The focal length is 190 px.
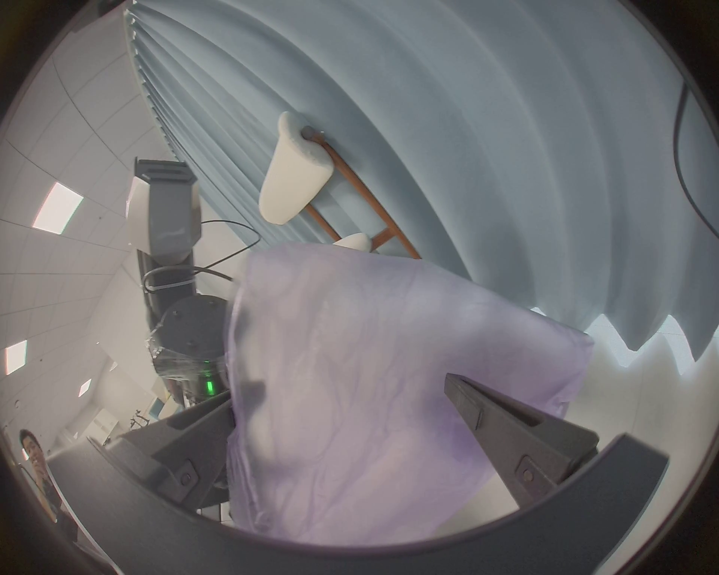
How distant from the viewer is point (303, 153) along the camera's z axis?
31.5 cm

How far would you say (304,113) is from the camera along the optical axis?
13.72 inches

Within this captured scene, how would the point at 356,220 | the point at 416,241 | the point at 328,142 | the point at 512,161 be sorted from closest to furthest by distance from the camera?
the point at 512,161 → the point at 328,142 → the point at 416,241 → the point at 356,220

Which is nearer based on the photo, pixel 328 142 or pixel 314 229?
pixel 328 142

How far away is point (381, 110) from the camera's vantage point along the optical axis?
0.250 metres

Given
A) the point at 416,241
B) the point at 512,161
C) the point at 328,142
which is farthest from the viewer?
the point at 416,241

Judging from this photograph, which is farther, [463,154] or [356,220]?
[356,220]

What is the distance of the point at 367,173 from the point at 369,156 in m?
0.043

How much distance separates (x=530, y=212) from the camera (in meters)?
0.292

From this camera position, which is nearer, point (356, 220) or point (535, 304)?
point (535, 304)

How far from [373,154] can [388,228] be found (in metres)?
0.197

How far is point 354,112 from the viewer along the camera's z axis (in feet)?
1.044

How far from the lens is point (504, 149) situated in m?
0.242

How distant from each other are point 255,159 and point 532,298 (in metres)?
1.039

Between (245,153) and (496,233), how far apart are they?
3.008 ft

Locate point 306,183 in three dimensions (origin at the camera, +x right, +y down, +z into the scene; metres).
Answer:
(-0.163, -0.329, 0.552)

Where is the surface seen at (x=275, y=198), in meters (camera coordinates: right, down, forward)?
(-0.297, -0.321, 0.626)

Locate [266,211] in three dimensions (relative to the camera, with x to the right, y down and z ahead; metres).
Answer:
(-0.345, -0.288, 0.662)

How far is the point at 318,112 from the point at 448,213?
1.194ft

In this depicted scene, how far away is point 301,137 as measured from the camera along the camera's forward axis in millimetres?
308

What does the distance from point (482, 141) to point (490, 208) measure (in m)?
0.125

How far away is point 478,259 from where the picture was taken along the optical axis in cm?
38.5

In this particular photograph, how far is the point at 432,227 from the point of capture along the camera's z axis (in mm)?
475
